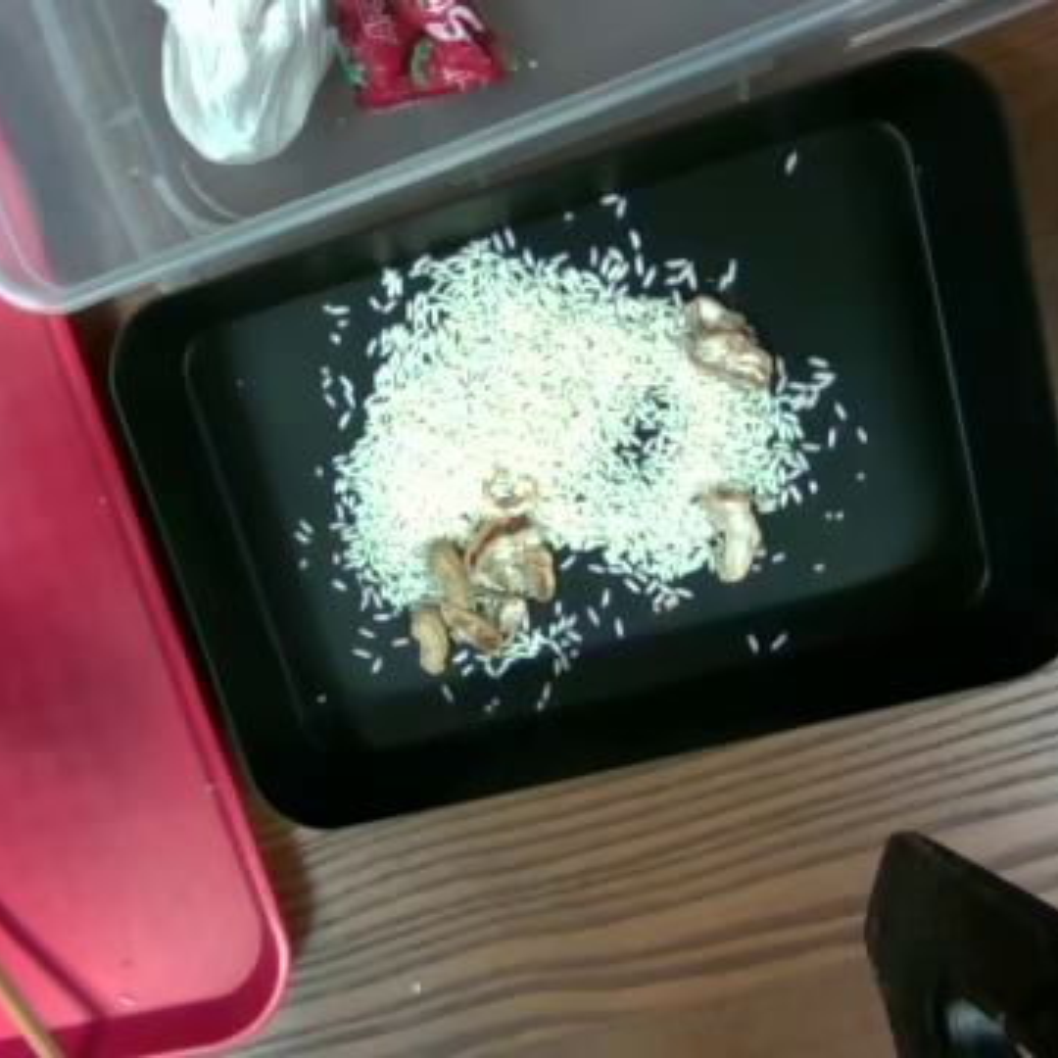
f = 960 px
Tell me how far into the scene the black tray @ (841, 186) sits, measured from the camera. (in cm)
29.8 cm from the camera.
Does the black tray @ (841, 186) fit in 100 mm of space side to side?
No
